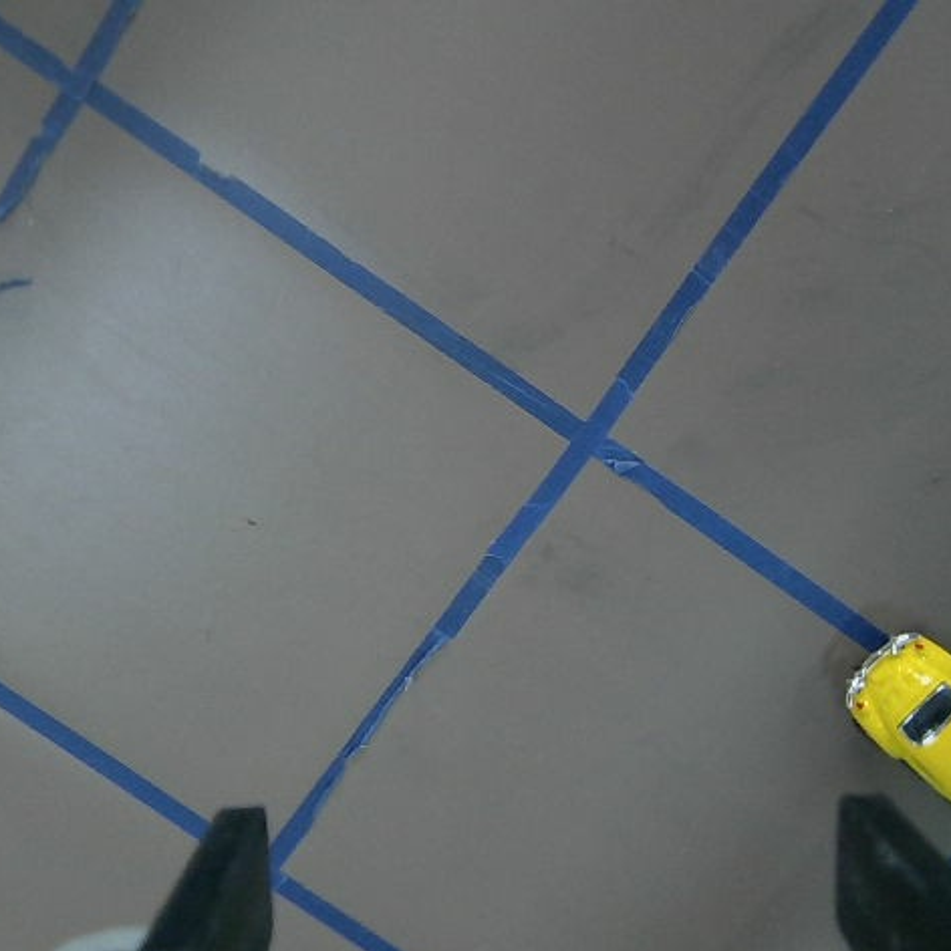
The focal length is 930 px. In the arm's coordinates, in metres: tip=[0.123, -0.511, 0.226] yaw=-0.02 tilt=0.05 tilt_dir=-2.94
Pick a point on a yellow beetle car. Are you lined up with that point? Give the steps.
Yellow beetle car: pixel (923, 706)
Going straight down, the gripper lands at: (536, 564)
Error right in the picture ≈ 0.149 m
Error up in the picture ≈ -0.051 m
Picture right, in the arm's axes = (cos(yaw), sin(yaw)) = (cos(-0.02), sin(-0.02)) = (1.000, -0.020)
Picture up, in the arm's axes = (-sin(yaw), cos(yaw)) = (0.020, 1.000)
Move = error right * picture right + error up * picture up = 0.149 * (1.000, -0.020) + (-0.051) * (0.020, 1.000) = (0.148, -0.054) m
Goal = tip + move = (0.123, -0.511) + (0.148, -0.054) = (0.271, -0.565) m
Length of the move = sqrt(0.148^2 + (-0.054)^2) = 0.158 m
Lined up (within 0.02 m)? 0.158 >= 0.02, so no
